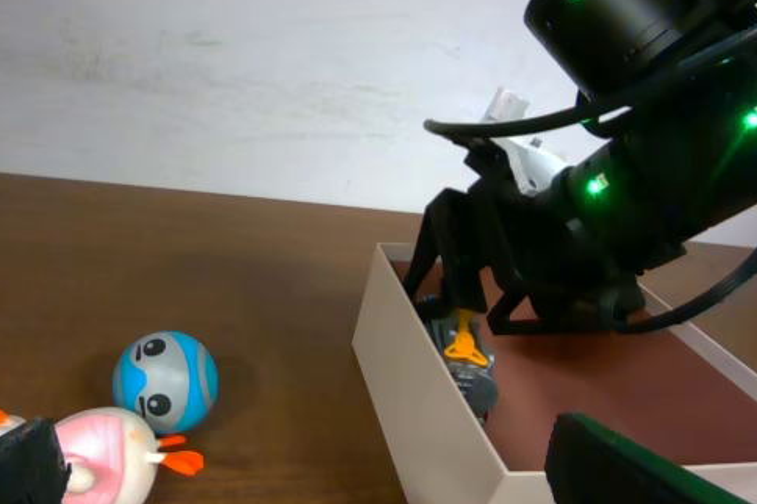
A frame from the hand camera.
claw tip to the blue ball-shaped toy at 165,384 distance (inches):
8
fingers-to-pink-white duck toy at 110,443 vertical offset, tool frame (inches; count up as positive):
-4
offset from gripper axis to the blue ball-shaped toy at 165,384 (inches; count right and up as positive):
(-3, -4)
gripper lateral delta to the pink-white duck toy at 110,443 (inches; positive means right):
-4
